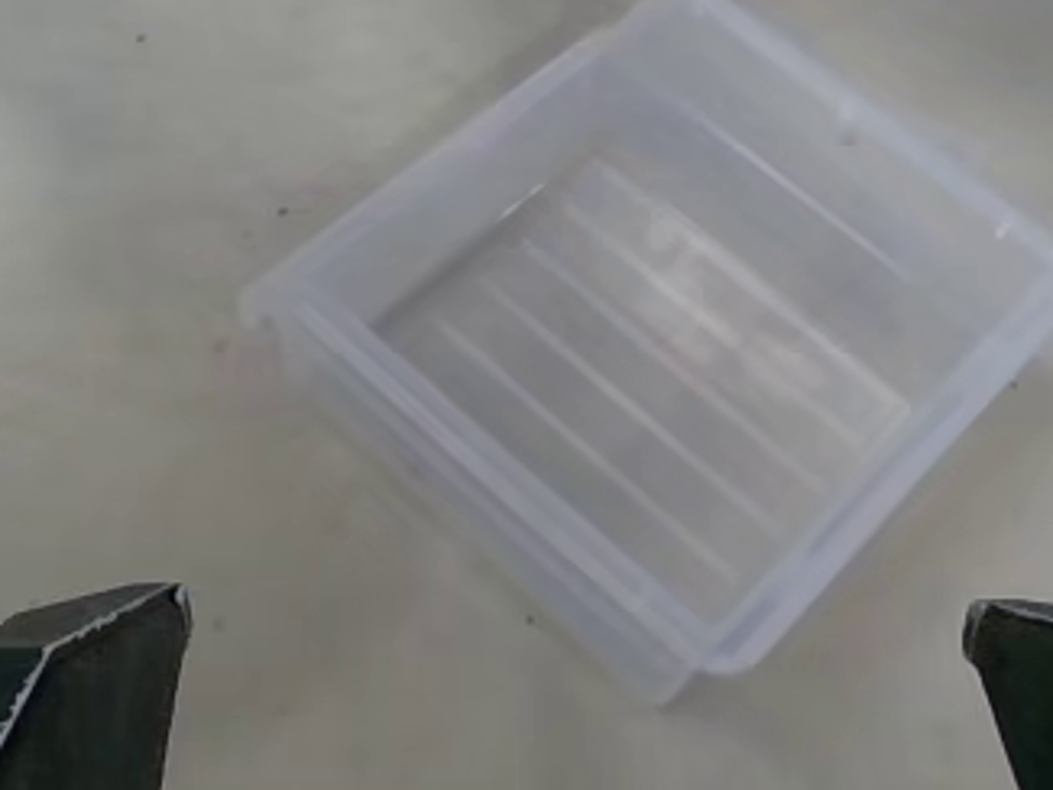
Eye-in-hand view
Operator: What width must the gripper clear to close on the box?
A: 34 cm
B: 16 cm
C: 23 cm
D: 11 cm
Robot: D
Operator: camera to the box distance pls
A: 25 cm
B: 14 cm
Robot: A
